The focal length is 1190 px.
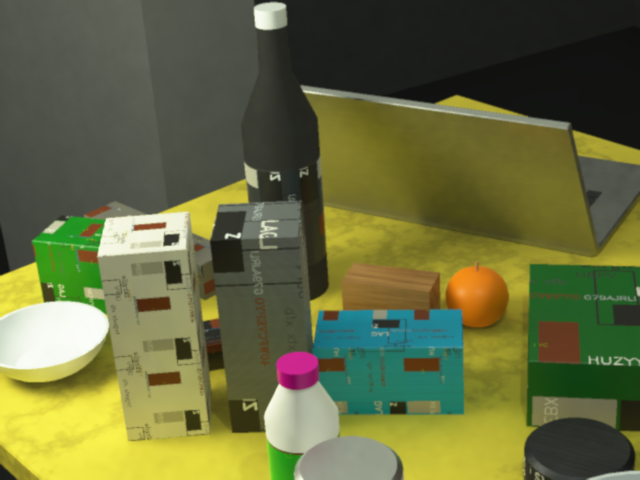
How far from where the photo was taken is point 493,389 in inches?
42.03

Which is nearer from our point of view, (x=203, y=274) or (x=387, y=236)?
(x=203, y=274)

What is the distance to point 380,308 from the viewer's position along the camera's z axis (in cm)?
115.1

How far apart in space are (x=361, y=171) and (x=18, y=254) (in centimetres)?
158.3

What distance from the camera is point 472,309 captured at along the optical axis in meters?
1.133

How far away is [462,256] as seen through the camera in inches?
50.96

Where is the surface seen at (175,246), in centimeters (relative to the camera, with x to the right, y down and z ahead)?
(-11.6, 0.5, 95.4)

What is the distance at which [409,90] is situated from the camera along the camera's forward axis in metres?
4.203

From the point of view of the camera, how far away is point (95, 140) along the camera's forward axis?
2239 millimetres

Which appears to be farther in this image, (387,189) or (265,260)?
(387,189)

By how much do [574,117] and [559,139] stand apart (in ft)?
9.324

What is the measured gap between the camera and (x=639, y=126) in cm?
378.2

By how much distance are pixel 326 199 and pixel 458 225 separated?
0.170m

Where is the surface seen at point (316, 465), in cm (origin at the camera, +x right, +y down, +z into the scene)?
(-0.2, 15.3, 80.9)

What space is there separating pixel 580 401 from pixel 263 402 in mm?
266

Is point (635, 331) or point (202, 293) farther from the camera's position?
point (202, 293)

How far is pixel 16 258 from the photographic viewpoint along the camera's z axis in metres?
2.742
